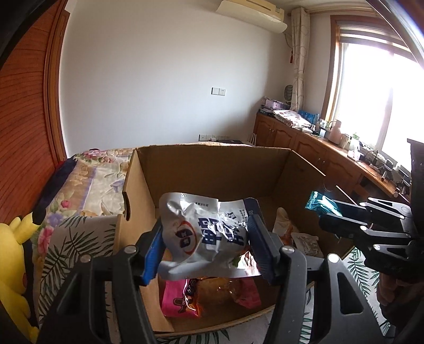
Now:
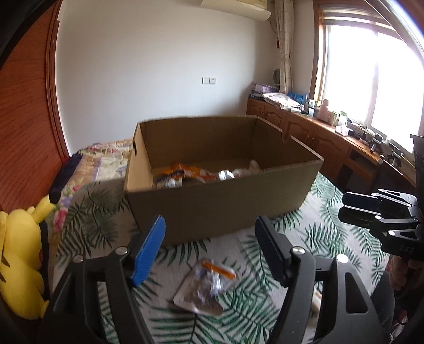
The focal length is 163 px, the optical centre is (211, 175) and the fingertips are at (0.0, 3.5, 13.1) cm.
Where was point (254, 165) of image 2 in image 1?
[282, 214]
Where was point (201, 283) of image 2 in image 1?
out of view
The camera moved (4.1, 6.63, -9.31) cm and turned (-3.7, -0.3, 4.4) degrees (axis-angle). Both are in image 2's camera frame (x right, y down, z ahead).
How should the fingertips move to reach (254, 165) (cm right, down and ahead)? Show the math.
Match in image 1: (282, 214)
Lens distortion: too large to triangulate
Depth by eye ≈ 36.9 cm
Right of the camera ≈ 10.1 cm
Down from the camera ≈ -2.3 cm
Offset = (right, down, depth) − fingertips = (10.1, -2.3, 36.9) − (0.0, 3.5, 13.1) = (10.1, -5.8, 23.8) cm
Would closing now pinch that exact spot? no
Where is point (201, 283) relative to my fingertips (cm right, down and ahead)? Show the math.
Match in image 1: out of view, so can't triangulate
Depth by eye ≈ 17.2 cm
Right of the camera ≈ -1.2 cm
Down from the camera ≈ 13.5 cm
Offset = (right, down, depth) − fingertips = (-1.2, 13.5, 17.2) − (0.0, 3.5, 13.1) = (-1.2, 10.0, 4.1) cm
Would closing now pinch that exact spot? no
